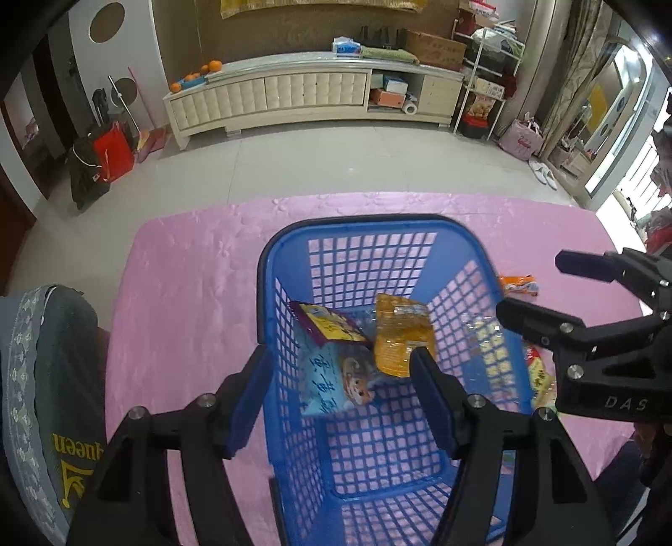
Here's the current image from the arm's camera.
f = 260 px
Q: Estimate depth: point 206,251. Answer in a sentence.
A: Its depth is about 12.2 inches.
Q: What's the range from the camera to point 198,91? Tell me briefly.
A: Somewhere near 33.7 inches.
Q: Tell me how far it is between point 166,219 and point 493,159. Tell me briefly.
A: Roughly 63.1 inches.
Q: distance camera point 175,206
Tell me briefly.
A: Roughly 36.0 inches from the viewpoint.
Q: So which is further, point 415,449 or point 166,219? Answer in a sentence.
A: Point 166,219, it's more distant.
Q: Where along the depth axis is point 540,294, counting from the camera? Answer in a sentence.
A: Its depth is about 12.1 inches.
